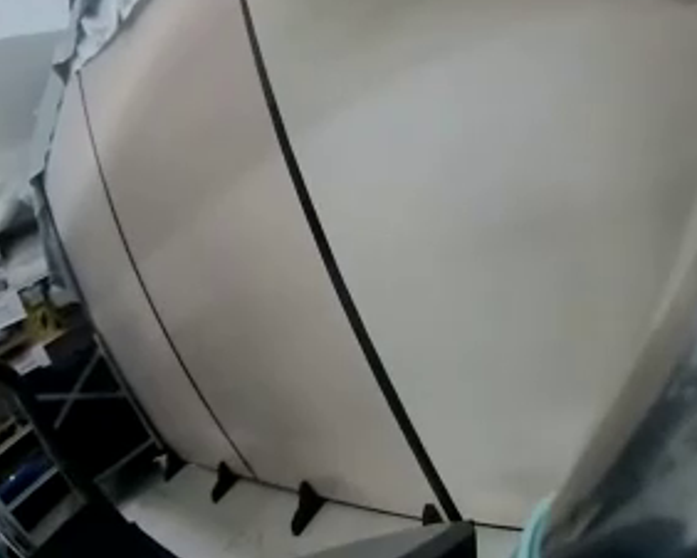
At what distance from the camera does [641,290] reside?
325 mm

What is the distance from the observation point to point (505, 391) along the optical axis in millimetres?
498

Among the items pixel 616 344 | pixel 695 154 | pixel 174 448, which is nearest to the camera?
pixel 695 154

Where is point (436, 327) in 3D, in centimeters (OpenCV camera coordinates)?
(12.5, 7.0, 54.1)

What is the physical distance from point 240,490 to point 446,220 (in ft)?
4.38

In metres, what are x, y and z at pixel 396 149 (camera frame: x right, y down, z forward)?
(0.055, -0.168, 0.487)

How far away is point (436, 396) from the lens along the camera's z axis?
0.59 m

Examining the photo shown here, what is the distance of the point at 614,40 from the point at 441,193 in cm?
26.2

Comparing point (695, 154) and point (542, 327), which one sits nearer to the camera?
point (695, 154)

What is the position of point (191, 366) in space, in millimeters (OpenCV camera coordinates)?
(-504, 258, 1228)

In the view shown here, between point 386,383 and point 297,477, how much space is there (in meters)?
0.63

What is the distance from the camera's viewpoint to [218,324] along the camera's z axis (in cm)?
98.5

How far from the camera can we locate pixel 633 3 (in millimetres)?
255

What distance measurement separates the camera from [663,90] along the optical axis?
0.26m

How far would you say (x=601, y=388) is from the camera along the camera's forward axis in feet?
1.28

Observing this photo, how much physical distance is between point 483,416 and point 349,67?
0.55 metres

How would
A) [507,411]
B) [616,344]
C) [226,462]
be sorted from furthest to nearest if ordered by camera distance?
1. [226,462]
2. [507,411]
3. [616,344]

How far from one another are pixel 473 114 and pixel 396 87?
11.0 cm

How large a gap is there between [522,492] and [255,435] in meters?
0.83

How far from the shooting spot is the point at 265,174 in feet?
2.22

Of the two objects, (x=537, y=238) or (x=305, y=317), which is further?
(x=305, y=317)

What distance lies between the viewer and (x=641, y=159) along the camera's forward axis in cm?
29.2

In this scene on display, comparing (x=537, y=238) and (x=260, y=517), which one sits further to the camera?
(x=260, y=517)
